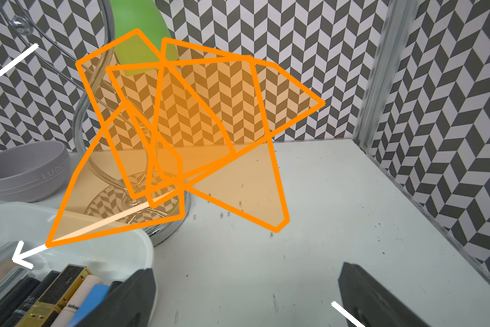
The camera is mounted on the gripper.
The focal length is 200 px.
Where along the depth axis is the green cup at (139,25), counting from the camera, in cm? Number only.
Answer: 26.8
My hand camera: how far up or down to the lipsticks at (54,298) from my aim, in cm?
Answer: down: 11.2
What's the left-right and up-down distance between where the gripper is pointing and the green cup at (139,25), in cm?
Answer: left: 13.2 / up: 11.5
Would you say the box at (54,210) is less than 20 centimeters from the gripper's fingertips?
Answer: No.
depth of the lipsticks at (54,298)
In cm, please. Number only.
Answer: 19.5
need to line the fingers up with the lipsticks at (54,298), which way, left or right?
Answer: left
